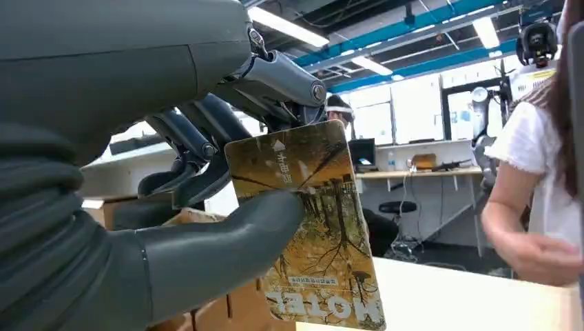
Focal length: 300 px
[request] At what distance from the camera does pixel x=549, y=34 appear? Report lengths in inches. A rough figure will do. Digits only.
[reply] 60
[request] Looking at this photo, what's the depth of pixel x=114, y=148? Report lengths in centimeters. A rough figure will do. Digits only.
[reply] 89
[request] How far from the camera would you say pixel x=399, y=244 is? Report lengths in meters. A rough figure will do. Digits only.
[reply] 2.46
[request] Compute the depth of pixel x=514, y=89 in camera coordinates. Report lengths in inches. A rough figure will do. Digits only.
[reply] 57
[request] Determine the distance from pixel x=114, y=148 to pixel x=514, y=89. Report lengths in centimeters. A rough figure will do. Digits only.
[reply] 176
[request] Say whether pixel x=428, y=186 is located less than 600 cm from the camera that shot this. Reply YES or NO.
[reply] YES.
